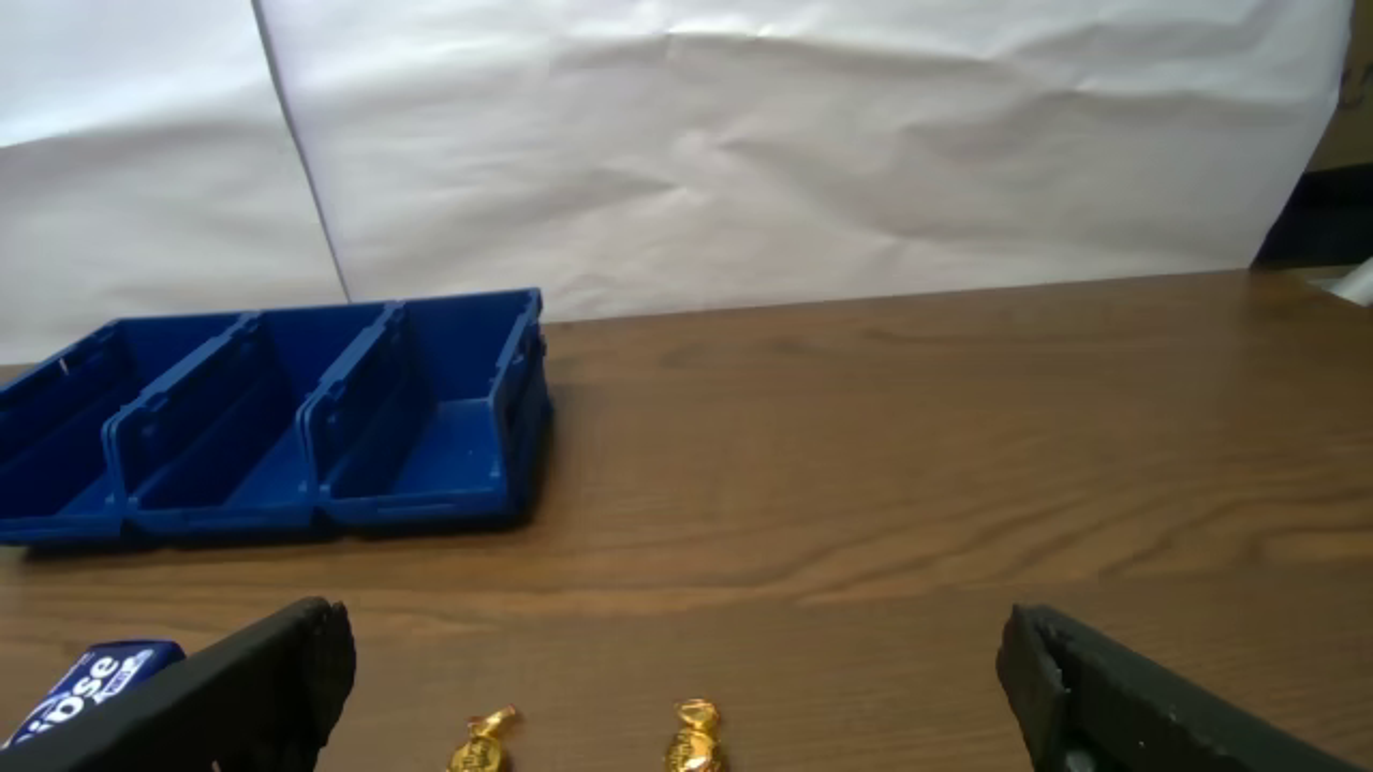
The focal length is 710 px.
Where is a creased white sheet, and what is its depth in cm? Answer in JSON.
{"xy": [674, 153], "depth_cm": 54.0}
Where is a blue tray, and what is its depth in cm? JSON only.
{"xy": [254, 421], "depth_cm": 45.0}
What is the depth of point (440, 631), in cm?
32.4
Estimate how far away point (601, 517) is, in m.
0.388
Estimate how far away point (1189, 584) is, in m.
0.318
